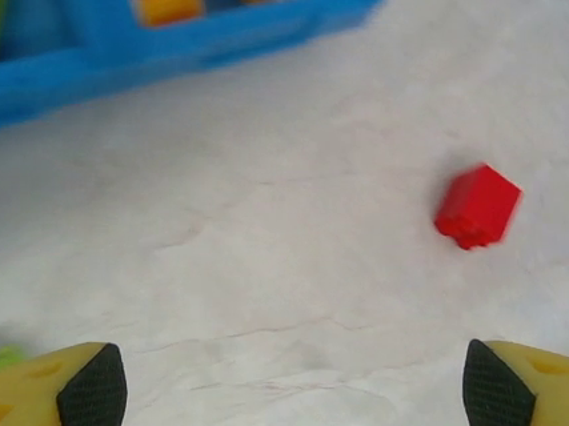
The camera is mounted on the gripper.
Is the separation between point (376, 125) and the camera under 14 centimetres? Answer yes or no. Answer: no
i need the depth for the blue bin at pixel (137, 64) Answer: 24.4 centimetres
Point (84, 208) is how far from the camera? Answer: 27.5 centimetres
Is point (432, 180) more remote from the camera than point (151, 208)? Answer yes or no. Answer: yes
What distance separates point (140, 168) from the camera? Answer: 28.7 centimetres
